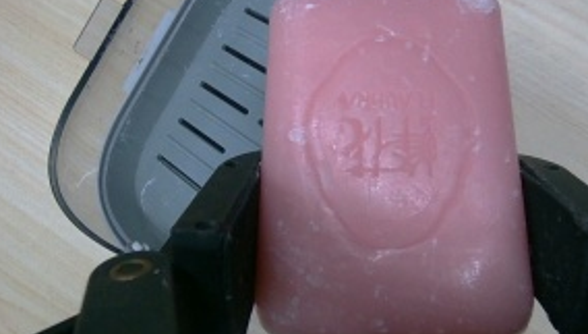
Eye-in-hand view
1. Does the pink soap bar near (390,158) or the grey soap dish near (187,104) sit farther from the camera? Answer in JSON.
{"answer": "grey soap dish"}
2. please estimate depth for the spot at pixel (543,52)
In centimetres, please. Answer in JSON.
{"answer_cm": 17.5}
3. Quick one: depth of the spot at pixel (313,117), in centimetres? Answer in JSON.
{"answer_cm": 8.5}
